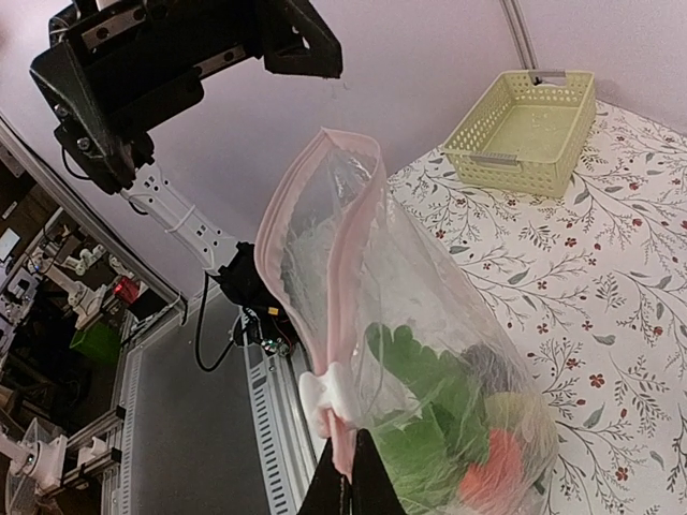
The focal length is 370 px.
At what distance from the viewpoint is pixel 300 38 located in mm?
159

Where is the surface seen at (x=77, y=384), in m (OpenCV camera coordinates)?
(-2.497, 1.203, 2.642)

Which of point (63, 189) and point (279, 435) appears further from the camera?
point (63, 189)

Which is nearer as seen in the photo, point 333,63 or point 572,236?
point 333,63

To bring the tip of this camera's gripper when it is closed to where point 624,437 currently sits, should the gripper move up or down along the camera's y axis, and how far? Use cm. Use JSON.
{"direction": "down", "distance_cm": 12.4}

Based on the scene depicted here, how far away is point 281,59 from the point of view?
15.8cm

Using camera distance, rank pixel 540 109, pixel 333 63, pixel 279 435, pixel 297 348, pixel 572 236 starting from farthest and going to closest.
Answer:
pixel 540 109, pixel 297 348, pixel 279 435, pixel 572 236, pixel 333 63

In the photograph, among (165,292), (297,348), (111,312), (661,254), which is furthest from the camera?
(111,312)

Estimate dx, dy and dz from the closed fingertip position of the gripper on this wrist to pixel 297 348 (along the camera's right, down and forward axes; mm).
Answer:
(-76, 93, 468)

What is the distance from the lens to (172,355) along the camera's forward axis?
0.729 meters

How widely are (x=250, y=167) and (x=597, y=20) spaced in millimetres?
744

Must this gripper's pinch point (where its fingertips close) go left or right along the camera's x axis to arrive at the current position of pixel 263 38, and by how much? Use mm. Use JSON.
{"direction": "left", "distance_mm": 43}

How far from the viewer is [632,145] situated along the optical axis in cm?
46.3

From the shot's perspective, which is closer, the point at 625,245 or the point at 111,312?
the point at 625,245

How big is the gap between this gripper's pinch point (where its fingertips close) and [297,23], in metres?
0.149

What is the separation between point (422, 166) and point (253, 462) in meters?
0.616

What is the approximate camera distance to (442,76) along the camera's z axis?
0.715 m

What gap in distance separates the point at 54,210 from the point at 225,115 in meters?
0.499

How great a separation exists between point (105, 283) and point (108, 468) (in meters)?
0.844

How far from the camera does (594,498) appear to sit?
0.233 metres

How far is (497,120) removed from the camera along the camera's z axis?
659 mm

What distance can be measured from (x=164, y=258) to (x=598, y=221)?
831 mm

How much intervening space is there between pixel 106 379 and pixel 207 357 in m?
2.700

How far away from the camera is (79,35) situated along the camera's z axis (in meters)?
0.117

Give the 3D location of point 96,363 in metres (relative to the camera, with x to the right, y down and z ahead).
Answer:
(-2.379, 1.025, 2.837)

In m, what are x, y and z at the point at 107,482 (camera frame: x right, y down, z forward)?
(-0.502, 0.480, 0.558)

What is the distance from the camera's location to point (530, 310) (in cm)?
40.5
